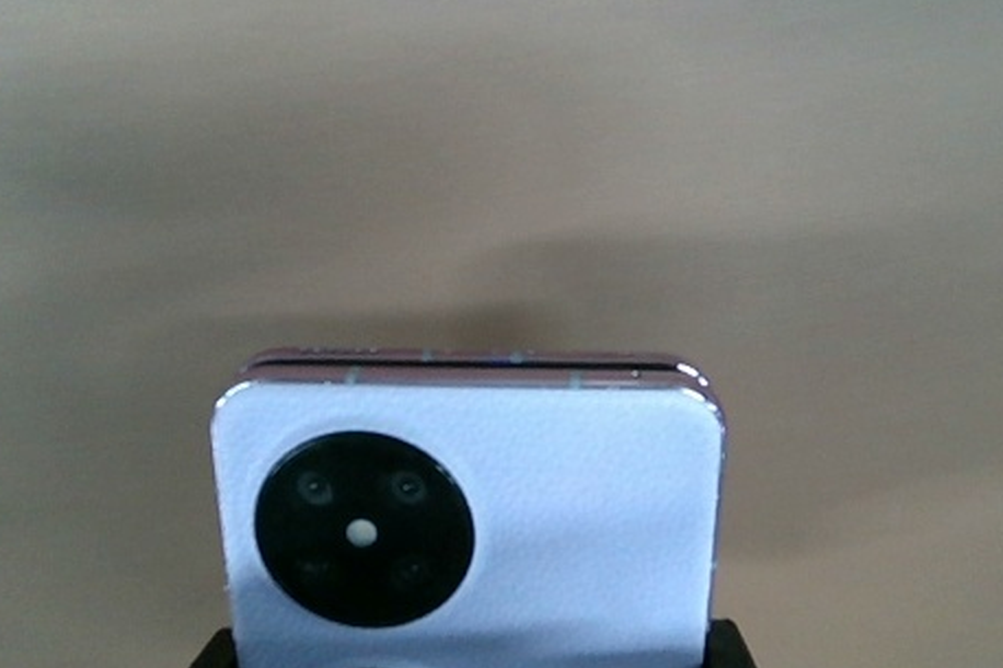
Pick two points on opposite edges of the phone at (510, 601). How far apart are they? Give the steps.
Actual size ≈ 7.1 cm
Edges: (232, 596), (709, 605)
Size in pixels = √((709 - 232)² + (605 - 596)²) = 477 px
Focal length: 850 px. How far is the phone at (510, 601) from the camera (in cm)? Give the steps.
Depth = focal length × actual size / size in pixels = 850 × 7.1 / 477 = 12.7 cm
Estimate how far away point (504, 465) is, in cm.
11.9
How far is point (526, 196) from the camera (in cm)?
17.9
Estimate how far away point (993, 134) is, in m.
0.18
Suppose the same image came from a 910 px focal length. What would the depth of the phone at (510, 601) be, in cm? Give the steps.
Depth = focal length × actual size / size in pixels = 910 × 7.1 / 477 = 13.5 cm
